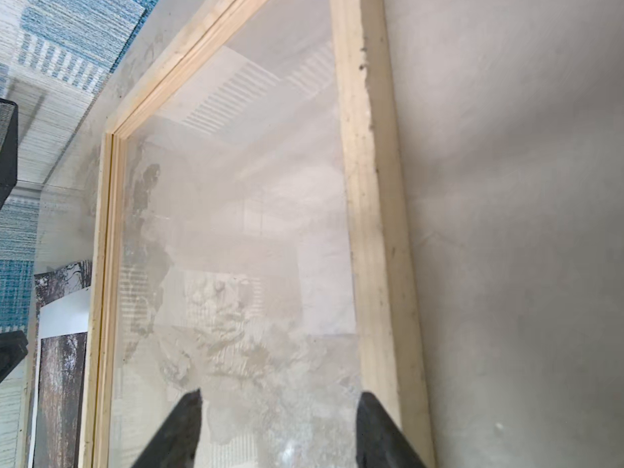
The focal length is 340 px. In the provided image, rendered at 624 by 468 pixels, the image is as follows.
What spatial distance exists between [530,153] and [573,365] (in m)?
0.06

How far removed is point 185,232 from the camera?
25.4cm

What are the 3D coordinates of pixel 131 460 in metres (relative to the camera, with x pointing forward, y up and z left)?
(0.285, -0.184, 0.157)

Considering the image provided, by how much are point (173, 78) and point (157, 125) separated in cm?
4.5

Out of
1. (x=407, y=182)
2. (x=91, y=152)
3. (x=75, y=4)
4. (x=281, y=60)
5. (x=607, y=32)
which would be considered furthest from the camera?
(x=91, y=152)

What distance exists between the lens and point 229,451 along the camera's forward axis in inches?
7.77

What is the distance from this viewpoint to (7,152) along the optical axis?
0.46 m

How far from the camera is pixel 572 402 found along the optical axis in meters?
0.10

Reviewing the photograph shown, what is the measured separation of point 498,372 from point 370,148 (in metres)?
0.08

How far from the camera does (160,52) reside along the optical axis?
322 mm

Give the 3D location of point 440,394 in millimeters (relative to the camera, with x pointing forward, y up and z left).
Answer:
(125, -52, -44)

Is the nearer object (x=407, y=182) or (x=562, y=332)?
(x=562, y=332)

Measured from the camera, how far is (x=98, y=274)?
1.136 feet

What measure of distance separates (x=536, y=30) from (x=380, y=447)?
0.12 meters

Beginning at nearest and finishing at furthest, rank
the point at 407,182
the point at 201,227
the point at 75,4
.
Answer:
the point at 407,182
the point at 201,227
the point at 75,4

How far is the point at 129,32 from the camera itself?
0.42 metres

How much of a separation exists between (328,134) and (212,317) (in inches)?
5.26

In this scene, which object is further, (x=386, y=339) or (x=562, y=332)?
(x=386, y=339)

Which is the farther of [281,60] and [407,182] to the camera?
[281,60]

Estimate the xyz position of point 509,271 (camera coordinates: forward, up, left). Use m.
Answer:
(0.115, -0.011, -0.062)

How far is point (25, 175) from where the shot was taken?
2.333ft

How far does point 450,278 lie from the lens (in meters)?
0.13

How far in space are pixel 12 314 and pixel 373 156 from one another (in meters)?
0.94
